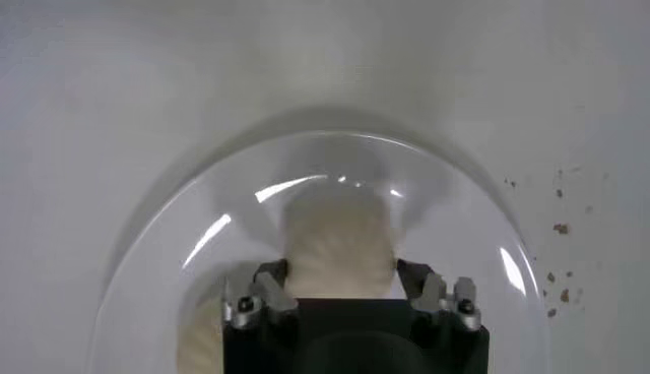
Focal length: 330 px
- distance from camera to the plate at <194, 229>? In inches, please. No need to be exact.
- Roughly 9 in.
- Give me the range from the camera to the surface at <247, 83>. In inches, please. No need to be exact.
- Around 10 in.
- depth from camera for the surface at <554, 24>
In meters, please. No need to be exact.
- Depth: 0.28 m.
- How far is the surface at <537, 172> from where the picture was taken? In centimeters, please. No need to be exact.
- Depth: 28 cm.
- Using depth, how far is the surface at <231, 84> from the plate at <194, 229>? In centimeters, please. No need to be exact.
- Approximately 11 cm.
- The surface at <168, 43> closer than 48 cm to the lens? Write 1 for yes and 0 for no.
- 1
